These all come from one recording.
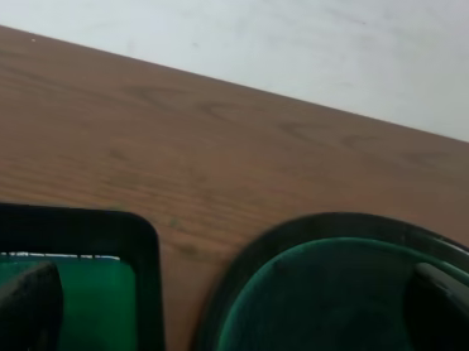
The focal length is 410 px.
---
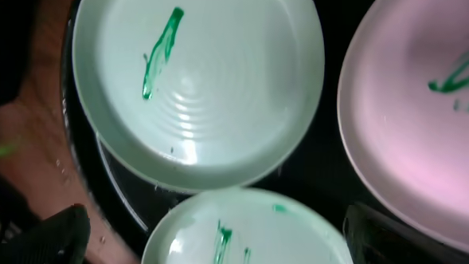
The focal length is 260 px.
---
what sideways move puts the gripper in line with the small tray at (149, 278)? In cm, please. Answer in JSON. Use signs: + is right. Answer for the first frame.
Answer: {"right_cm": -5.2}
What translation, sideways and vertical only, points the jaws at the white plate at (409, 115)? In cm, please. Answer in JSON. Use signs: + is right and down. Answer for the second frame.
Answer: {"right_cm": 12.9, "down_cm": -1.1}
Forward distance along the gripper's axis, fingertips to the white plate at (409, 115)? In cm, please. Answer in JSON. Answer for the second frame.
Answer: {"value_cm": 8.6}
